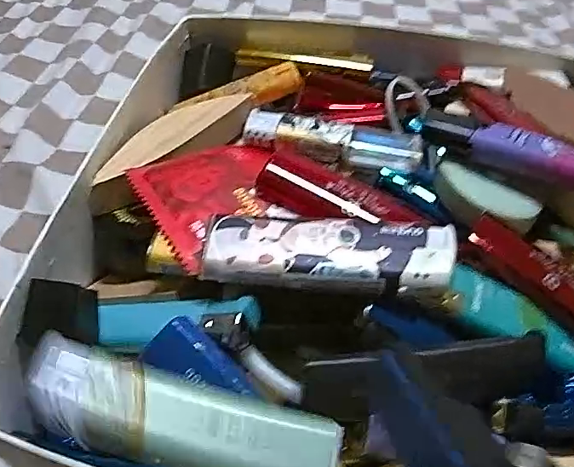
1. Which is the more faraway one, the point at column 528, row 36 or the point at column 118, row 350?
The point at column 528, row 36.
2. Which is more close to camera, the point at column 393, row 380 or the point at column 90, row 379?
The point at column 393, row 380.
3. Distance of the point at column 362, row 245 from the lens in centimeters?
16.1 centimetres.
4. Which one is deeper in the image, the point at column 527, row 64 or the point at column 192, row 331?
The point at column 527, row 64.
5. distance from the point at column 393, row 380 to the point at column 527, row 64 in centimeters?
26.2 centimetres.
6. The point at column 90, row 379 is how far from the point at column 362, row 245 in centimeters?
8.9 centimetres.
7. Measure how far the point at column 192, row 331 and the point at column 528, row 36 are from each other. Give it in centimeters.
54.3 centimetres.
